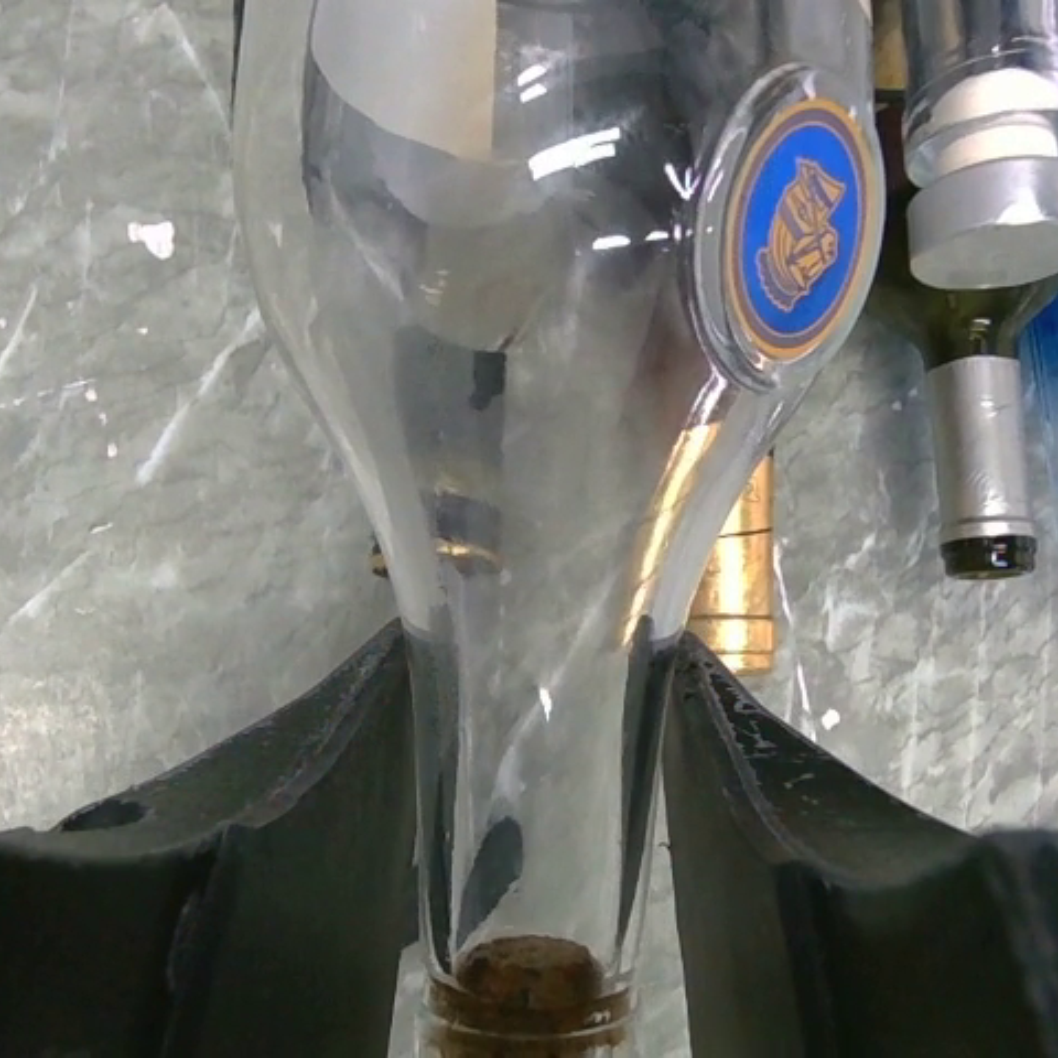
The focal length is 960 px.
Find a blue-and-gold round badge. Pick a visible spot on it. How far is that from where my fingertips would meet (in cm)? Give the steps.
Where the fingertips would meet: at (551, 647), depth ≈ 14.9 cm
Blue-and-gold round badge: at (796, 236), depth ≈ 11.0 cm
Forward = object depth - fingertip depth = 11.0 - 14.9 = -3.9 cm
Right of the fingertips ≈ 3.0 cm
Down from the fingertips ≈ -5.2 cm
Total distance = √(forward² + right² + down²) = √((-3.9)² + 3.0² + (-5.2)²) = 7.2 cm
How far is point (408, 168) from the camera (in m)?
0.10
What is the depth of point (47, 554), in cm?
24.2
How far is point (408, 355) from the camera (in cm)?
10.7
